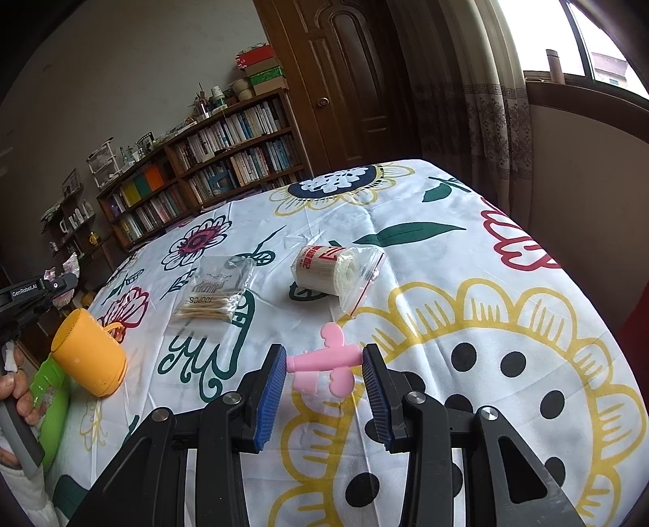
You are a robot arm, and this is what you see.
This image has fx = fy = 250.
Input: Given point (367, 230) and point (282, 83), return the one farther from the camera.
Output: point (282, 83)
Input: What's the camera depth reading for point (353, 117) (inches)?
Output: 54.5in
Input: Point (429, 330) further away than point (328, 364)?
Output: yes
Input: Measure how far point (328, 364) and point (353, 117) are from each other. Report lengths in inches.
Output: 67.7in
